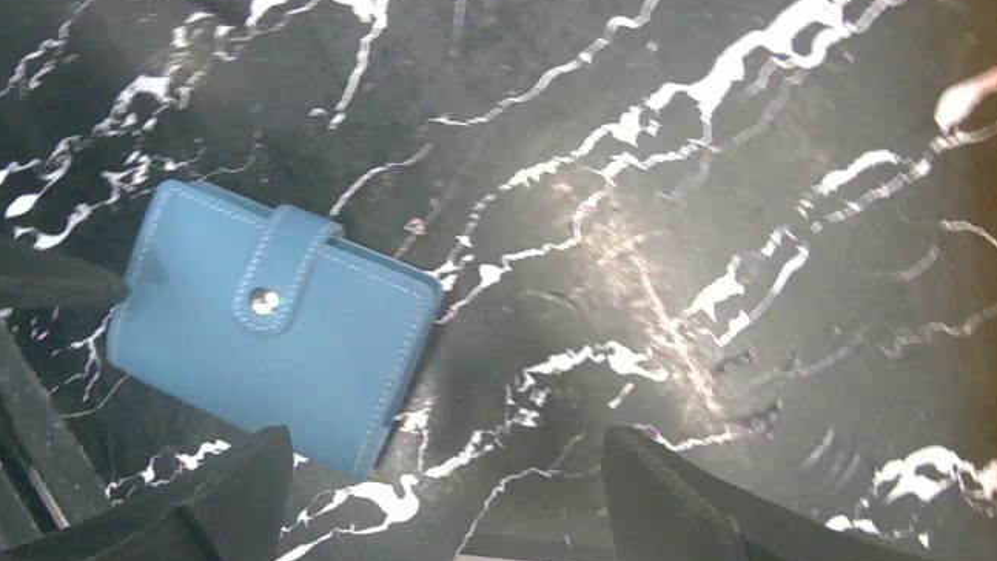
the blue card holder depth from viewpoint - 22.5cm
